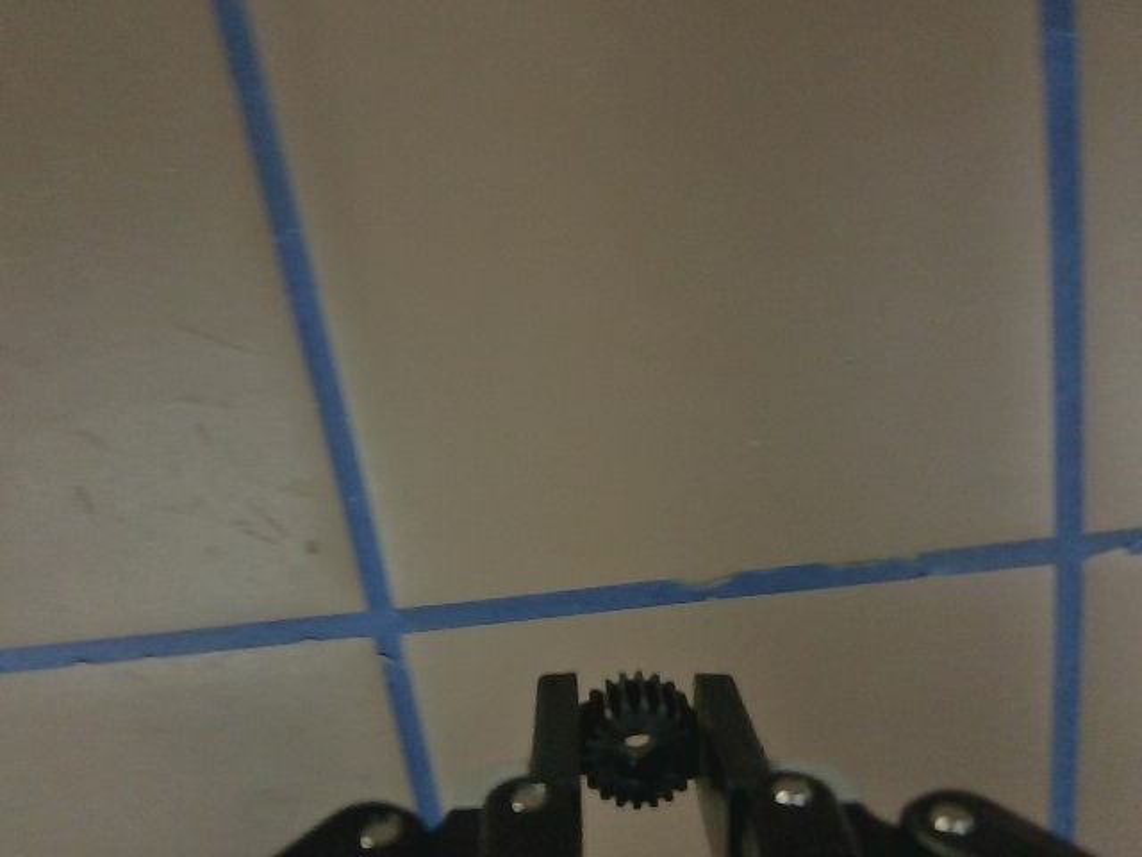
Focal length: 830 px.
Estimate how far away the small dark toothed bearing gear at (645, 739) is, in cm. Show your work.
Physical size ≈ 1.8 cm
Opposite edges: (583, 742), (697, 737)
Size in pixels = √((697 − 583)² + (742 − 737)²) = 114 px
Depth = focal length × physical size / size in pixels = 830 × 1.8 / 114 = 13.1 cm
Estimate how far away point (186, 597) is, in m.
0.298
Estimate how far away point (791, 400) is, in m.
0.273
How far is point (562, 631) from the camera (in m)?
0.298
